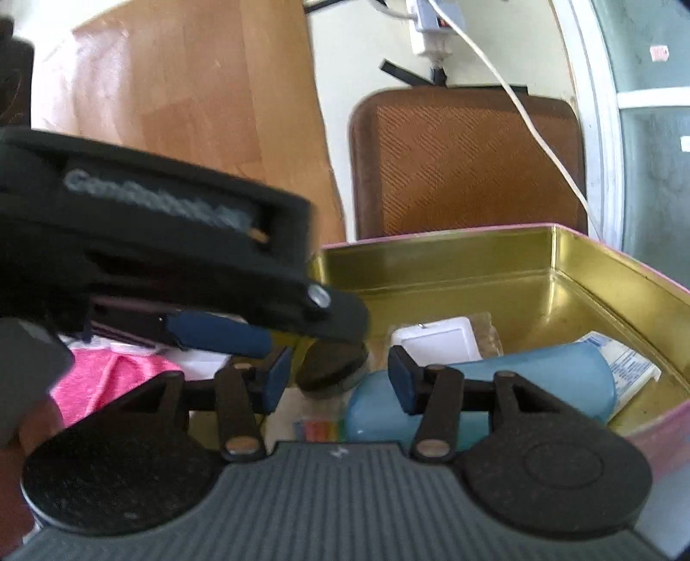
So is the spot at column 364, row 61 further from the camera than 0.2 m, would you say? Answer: yes
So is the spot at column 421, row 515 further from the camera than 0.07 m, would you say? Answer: no
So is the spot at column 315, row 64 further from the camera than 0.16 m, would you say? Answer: yes
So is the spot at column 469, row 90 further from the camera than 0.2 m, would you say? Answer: yes
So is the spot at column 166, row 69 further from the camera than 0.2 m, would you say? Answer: yes
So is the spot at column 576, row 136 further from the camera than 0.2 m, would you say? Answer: yes
